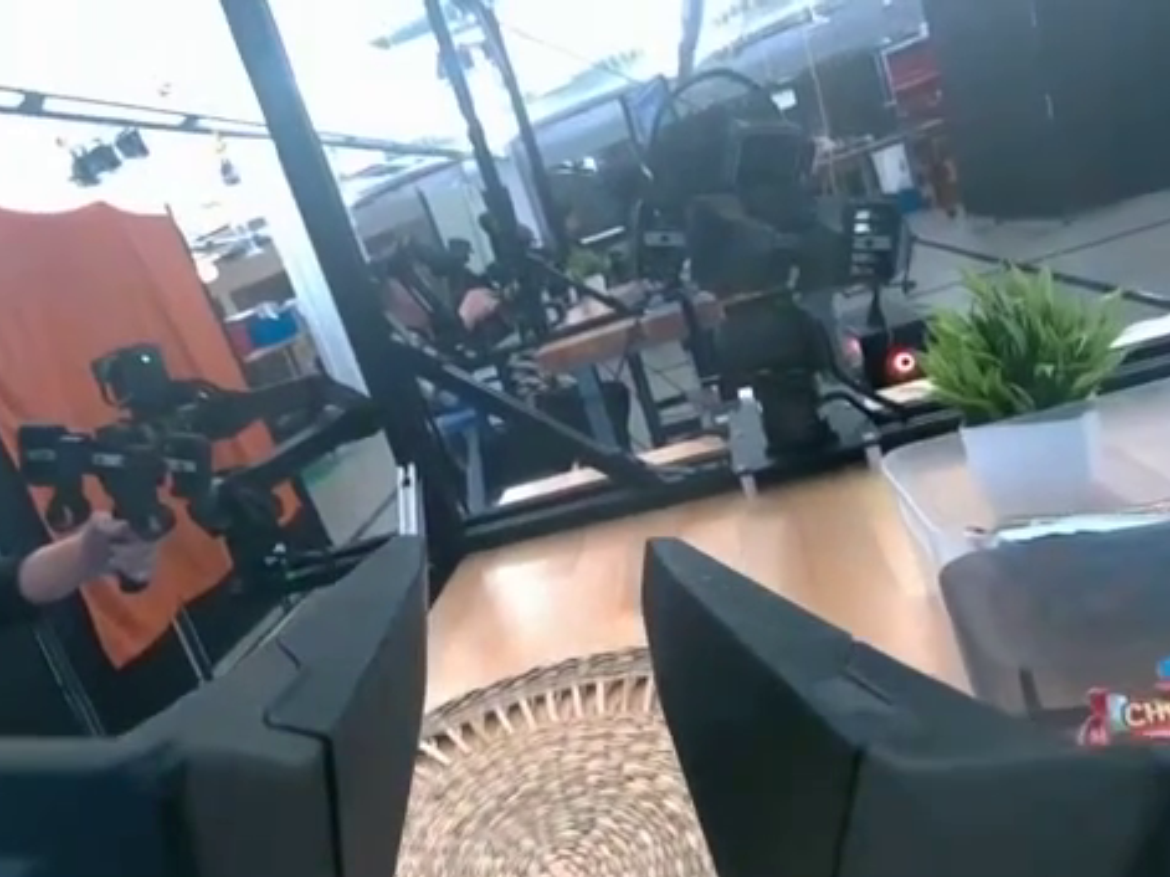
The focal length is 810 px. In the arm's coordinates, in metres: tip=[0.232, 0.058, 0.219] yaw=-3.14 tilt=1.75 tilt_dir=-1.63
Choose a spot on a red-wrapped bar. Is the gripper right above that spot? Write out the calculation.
Red-wrapped bar: at (1166, 709)
Where the gripper would land: below the picture
Gap right in the picture ≈ 0.189 m
Gap up in the picture ≈ 0.164 m
Picture right, in the arm's axes = (cos(yaw), sin(yaw)) = (cos(-3.14), sin(-3.14)) = (-1.000, -0.002)
Picture up, in the arm's axes = (-sin(yaw), cos(yaw)) = (0.002, -1.000)
Move = gap right × picture right + gap up × picture up = 0.189 × (-1.000, -0.002) + 0.164 × (0.002, -1.000) = (-0.189, -0.164) m
Goal = tip + move = (0.232, 0.058) + (-0.189, -0.164) = (0.043, -0.106) m
Distance to move = √((-0.189)² + (-0.164)²) = 0.250 m
Lined up (within 0.02 m)? 0.250 ≥ 0.02, so no
